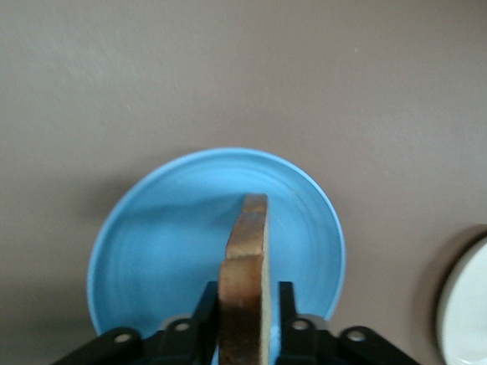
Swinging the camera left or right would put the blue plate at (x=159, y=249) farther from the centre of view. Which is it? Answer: right
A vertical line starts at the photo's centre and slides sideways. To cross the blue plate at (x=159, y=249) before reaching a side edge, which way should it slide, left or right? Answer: left
